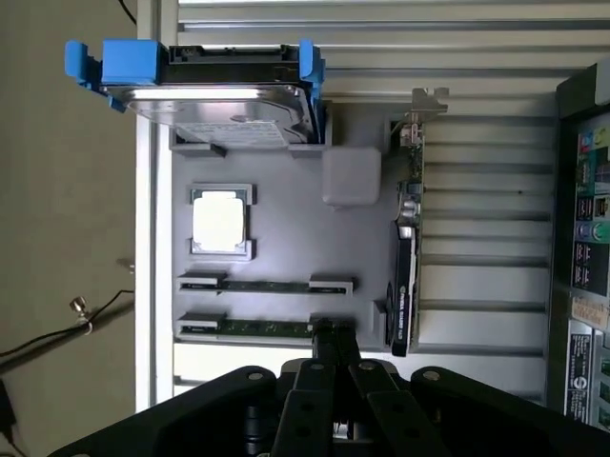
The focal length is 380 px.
Operator: Measure how far the thin dark ram stick at [262, 328] and the spot at [477, 205] are from each other. A rough figure will do. Answer in a sentence.
Robot: That's roughly 211mm.
Operator: the depth at the spot at [571, 181]? A rough figure will do. Tell me briefly.
Robot: Estimated at 296mm.
Operator: Of the spot at [87, 254] and the spot at [477, 205], which is a longer way from the camera? Answer in a sentence.
Robot: The spot at [87, 254] lies farther out.
Operator: How far is the thin dark ram stick at [262, 328] from me, looking through this camera? A rough figure will do. Answer in a sentence.
Robot: The depth is 315mm.
Operator: Is the spot at [105, 438] set back farther from the camera than the spot at [37, 123]? (Y/N)
Robot: N
Operator: From the camera, how far is the spot at [264, 322]? A rough figure will do. Answer in a sentence.
Robot: The camera is 324mm from the spot at [264, 322].
Operator: Determine whether the spot at [573, 387] is located at a distance greater than 100mm from the camera. (Y/N)
Robot: Y
